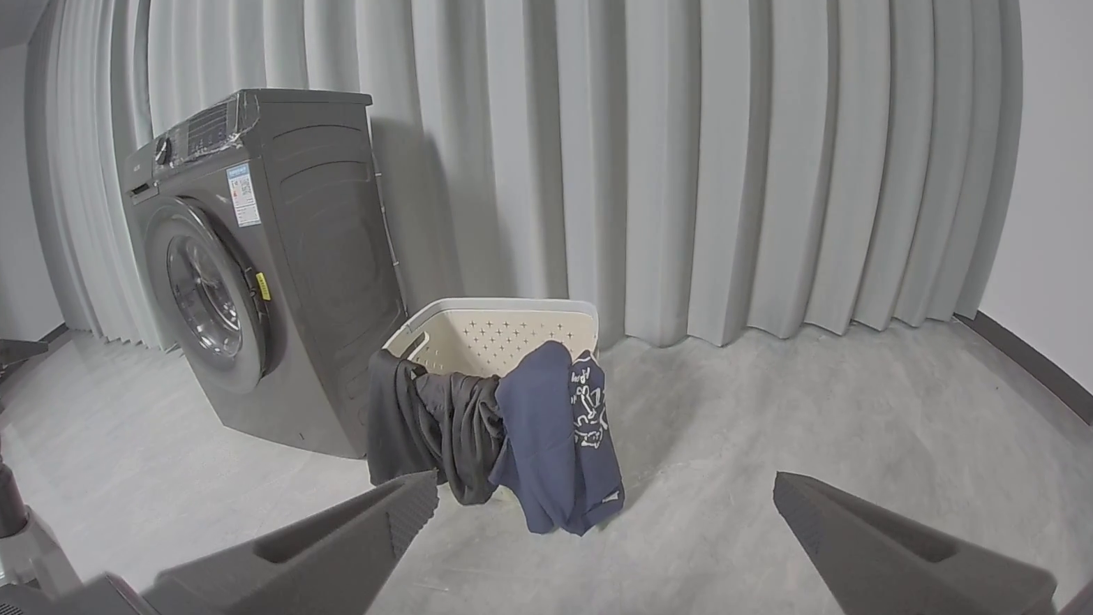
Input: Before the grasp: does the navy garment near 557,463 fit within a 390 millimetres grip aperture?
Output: Yes.
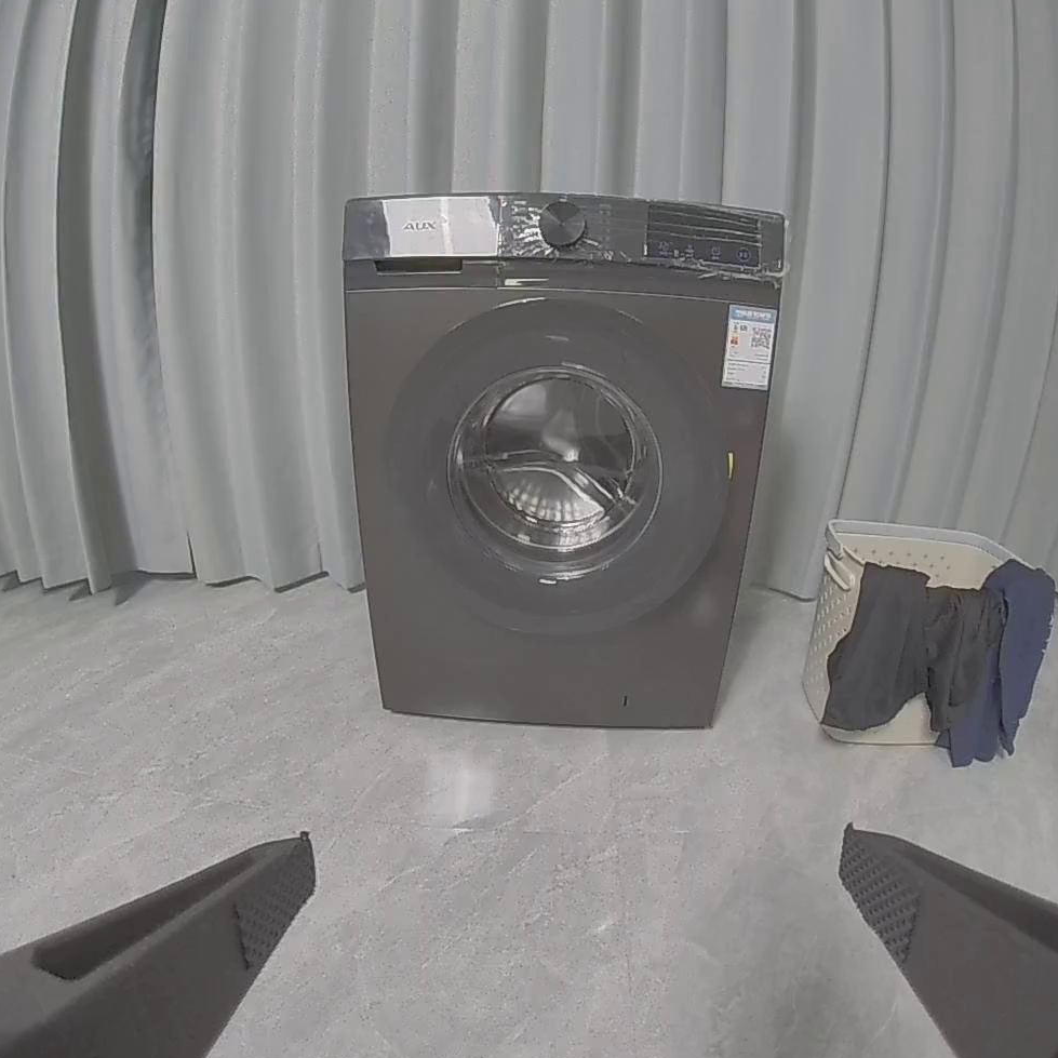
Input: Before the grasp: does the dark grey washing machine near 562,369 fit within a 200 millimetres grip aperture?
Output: No.
